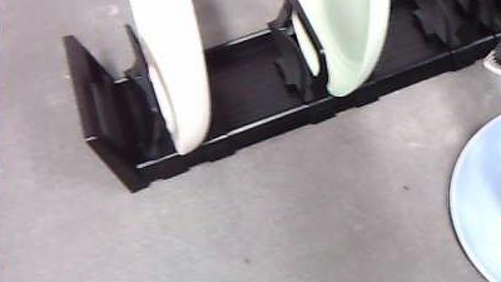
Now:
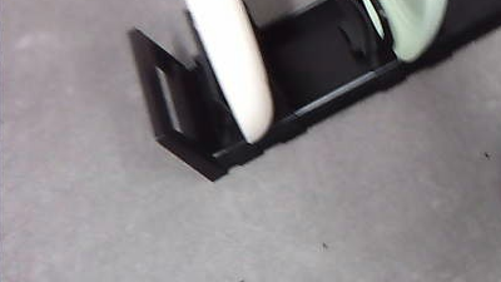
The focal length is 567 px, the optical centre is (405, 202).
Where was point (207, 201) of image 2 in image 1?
[124, 211]
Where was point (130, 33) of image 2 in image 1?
[64, 38]
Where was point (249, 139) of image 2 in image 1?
[181, 151]
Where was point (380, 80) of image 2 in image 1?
[311, 113]
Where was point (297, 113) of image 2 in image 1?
[229, 134]
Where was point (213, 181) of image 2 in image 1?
[133, 192]
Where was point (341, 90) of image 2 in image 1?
[274, 118]
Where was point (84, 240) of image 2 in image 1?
out of view
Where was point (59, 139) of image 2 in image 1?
out of view
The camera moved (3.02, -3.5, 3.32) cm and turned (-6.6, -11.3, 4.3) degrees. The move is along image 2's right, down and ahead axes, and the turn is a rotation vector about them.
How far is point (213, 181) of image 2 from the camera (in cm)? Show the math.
Same point in image 1: (133, 192)
Lens distortion: small
With the camera's turn undone = (133, 192) rotated by (6.6, 11.3, -4.3) degrees = (257, 144)
Disparity in x = 257 - 213 = 44 px
Pixels from centre = 257 - 405 = -148 px
Depth = (focal length * move right - pixels from centre * move ahead) / disparity = (567 * 3.02 - (-148) * 3.32) / 44 = (1712.34 - (-491.36)) / 44 = 2203.7 / 44 = 50.1 cm
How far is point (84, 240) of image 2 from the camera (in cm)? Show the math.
Same point in image 1: out of view, so can't triangulate
Depth by eye: about 50.5 cm
